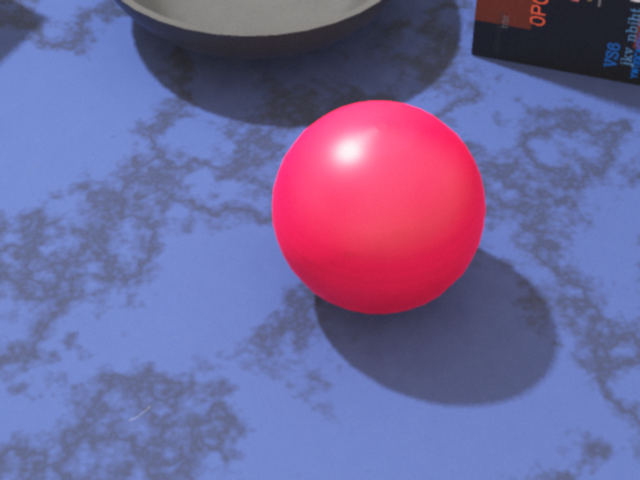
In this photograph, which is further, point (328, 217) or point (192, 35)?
point (192, 35)

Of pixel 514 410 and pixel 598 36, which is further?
pixel 598 36

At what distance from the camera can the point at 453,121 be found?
0.523m

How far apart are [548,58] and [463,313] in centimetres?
13.3

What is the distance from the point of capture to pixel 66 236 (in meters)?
0.481

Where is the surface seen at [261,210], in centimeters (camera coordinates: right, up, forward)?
(-2.0, 1.0, 49.0)

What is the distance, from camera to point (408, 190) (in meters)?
0.410

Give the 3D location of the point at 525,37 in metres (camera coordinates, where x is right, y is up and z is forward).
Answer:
(0.078, 0.077, 0.537)

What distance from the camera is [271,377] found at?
437 mm

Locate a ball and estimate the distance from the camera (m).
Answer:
[378, 207], 0.409 m

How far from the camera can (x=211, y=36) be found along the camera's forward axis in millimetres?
508

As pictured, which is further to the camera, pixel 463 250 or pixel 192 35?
pixel 192 35

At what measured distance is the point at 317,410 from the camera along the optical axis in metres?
0.428

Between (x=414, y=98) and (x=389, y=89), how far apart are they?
1.1cm

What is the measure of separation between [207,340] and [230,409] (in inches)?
1.14

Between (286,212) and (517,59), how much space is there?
0.526 ft

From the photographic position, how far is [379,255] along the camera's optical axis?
41.3 cm

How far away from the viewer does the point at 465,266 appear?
43.4 cm
